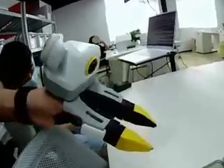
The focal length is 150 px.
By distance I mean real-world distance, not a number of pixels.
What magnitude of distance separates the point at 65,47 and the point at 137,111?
14.4cm

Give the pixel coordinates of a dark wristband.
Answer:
(22,105)

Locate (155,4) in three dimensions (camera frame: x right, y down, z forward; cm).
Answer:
(113.0, -254.9, 418.0)

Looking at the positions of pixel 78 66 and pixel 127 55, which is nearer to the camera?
pixel 78 66

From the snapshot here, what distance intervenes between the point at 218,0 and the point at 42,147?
20.300 ft

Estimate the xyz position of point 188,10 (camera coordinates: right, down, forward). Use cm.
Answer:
(230.3, -259.7, 417.7)

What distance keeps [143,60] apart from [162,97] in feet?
0.986

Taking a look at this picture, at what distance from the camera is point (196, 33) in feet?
14.139

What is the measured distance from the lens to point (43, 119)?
221mm

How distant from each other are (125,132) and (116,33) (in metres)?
4.578

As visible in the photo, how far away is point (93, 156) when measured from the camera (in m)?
0.312

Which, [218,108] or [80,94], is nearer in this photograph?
[80,94]

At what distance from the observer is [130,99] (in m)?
0.604

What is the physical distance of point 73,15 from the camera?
4.401 m

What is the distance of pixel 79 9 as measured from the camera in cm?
434.1

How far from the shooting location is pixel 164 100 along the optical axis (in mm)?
515

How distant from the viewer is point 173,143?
0.307m

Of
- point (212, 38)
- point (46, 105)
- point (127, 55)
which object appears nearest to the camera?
point (46, 105)
